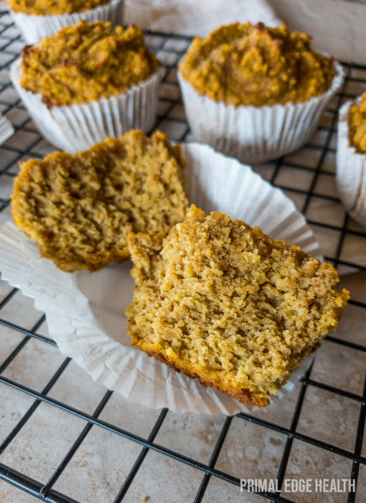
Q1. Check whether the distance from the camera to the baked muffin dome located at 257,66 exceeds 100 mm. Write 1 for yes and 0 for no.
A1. 1

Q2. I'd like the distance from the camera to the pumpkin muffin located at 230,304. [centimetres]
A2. 20.3 cm

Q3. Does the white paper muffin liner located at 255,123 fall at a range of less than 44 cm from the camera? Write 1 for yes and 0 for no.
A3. 1

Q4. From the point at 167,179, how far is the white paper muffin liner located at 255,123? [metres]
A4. 0.052 m

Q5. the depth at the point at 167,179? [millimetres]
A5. 239 mm

